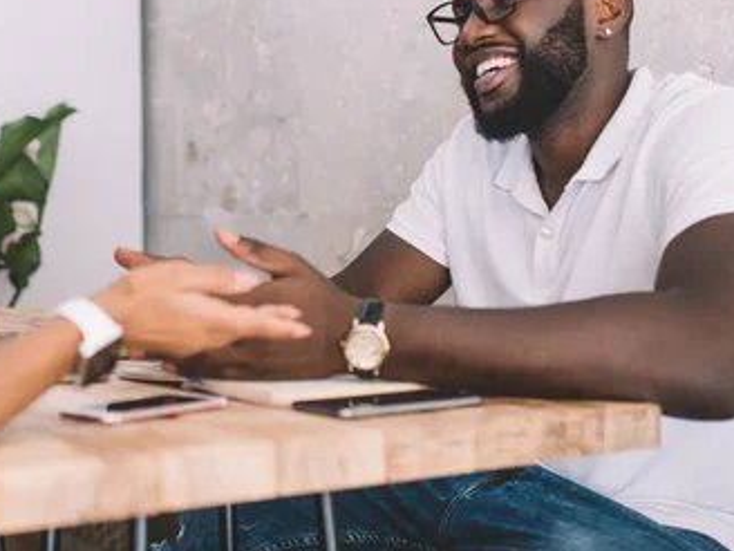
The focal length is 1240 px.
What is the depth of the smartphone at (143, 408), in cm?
121.6
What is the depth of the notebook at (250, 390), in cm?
133.8
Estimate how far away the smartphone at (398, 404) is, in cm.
123.1
